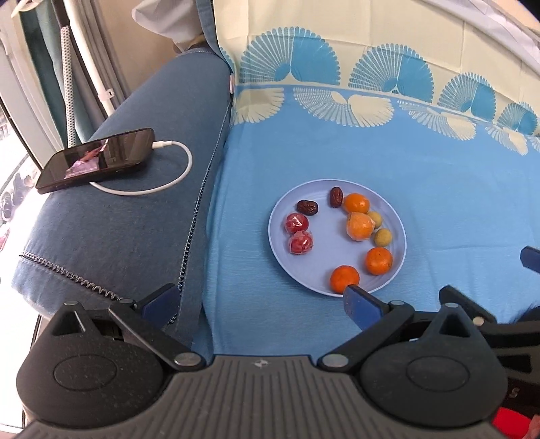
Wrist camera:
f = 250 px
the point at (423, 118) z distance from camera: 54.1 cm
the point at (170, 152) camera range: 28.7 cm
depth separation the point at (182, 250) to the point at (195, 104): 9.9 cm
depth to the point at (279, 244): 34.6 cm
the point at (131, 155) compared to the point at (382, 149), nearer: the point at (131, 155)
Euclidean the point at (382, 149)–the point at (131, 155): 47.5 cm
